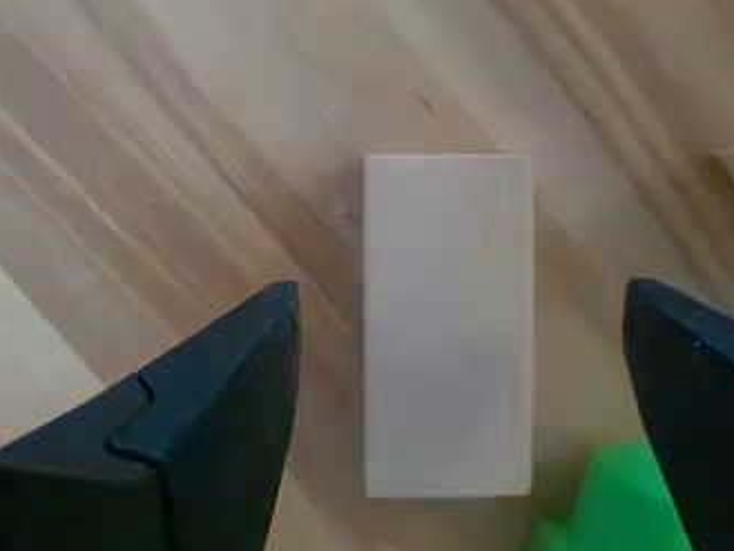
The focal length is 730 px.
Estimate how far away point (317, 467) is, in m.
0.14
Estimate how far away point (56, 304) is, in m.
0.14
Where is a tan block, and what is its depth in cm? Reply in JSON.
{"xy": [449, 320], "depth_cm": 14.6}
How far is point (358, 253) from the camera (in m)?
0.14
